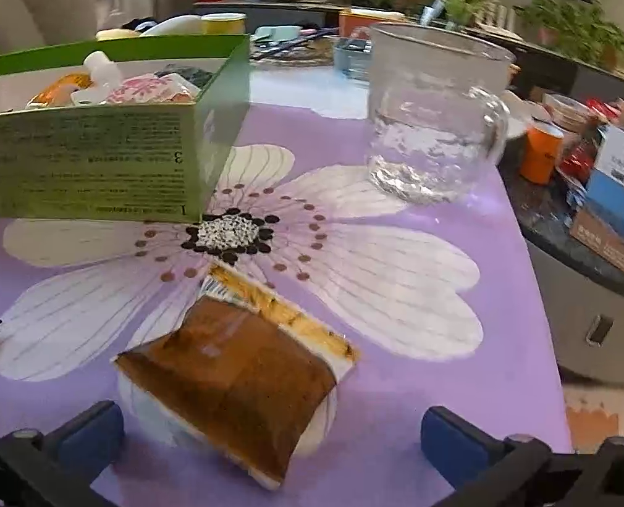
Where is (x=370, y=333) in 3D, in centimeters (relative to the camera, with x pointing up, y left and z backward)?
(-3.3, -2.4, -18.6)

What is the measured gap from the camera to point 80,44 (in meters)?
0.358

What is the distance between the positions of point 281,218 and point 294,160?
0.075m

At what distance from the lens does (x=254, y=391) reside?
0.457 ft

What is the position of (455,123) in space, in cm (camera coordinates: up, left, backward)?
(7.3, -8.1, -24.2)

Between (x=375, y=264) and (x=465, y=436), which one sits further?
(x=375, y=264)

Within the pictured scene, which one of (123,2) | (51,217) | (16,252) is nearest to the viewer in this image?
(16,252)

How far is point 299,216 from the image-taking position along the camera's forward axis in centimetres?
25.1

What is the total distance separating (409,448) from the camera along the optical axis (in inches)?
5.65

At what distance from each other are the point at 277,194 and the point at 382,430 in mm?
158

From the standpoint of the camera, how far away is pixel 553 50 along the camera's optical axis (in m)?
2.016

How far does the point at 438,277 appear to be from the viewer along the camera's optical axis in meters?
0.220

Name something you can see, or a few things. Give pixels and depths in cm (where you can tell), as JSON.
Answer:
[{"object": "brown snack pouch", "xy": [237, 378], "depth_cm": 14.1}, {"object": "glass mug", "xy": [435, 116]}]

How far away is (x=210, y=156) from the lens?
9.73 inches

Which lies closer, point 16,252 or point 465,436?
point 465,436

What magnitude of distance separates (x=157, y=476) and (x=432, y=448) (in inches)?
3.39

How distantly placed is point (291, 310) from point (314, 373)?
0.030 metres

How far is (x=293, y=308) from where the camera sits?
17.4cm
